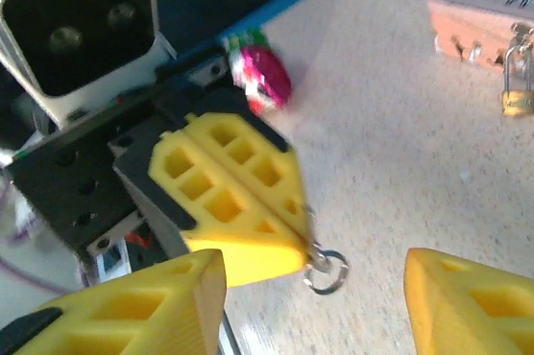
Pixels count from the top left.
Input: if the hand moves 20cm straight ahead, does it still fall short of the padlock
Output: yes
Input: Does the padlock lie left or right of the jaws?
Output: right
